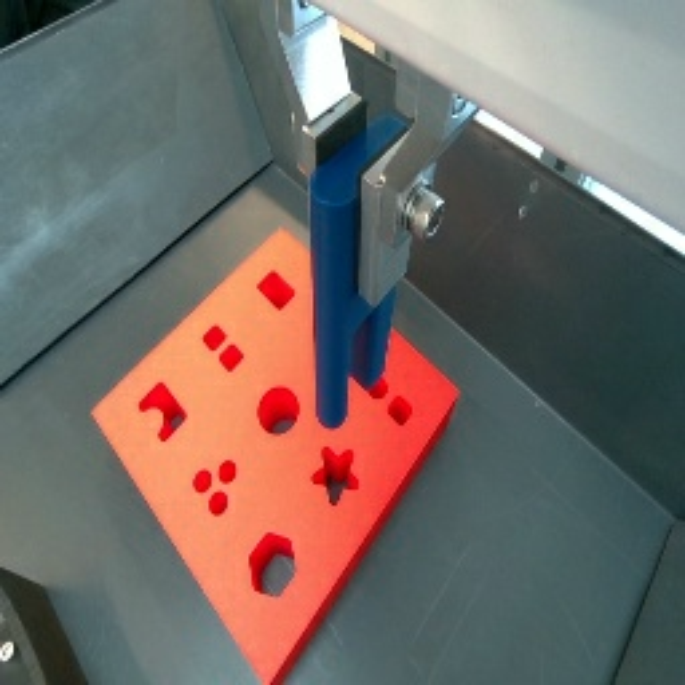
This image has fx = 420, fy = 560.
Input: Less than 0.2 m between the lens and the red block at (255, 442)? Answer yes or no.
Output: No.
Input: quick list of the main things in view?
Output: metal gripper, blue pronged peg, red board with shaped holes, grey walled bin
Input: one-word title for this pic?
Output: Insertion
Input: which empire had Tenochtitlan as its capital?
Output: the Aztec Empire
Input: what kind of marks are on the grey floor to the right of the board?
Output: faint light scratches
Input: Does the spot at (279, 306) appear closer to the camera than the spot at (598, 317) in this picture? Answer yes or no.
Output: No.
Input: Please tell me the depth of the spot at (579, 630) as seen from the camera. Use metres.
Output: 0.329 m.
Input: Where along the depth axis is the spot at (426, 327), counting from the camera? Use metres.
Output: 0.454 m.
